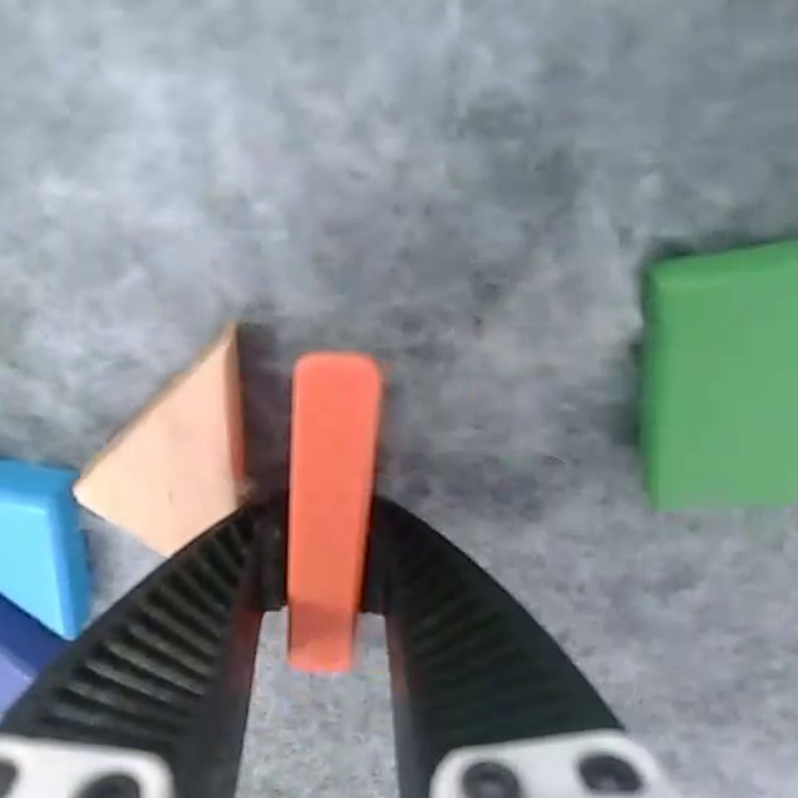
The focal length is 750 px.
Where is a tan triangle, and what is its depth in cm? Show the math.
Position in the image: (173, 467)
Opposite edges: (149, 404), (244, 499)
Apparent size = sqrt((244 - 149)^2 + (499 - 404)^2) = 134 px
Physical size: about 2.0 cm
Distance = focal length * physical size / apparent size = 750 * 2.0 / 134 = 11.2 cm
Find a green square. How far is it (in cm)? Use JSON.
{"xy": [767, 368], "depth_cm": 9.4}
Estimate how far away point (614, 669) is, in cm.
13.6
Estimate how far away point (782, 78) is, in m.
0.083
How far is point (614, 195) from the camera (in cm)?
9.1
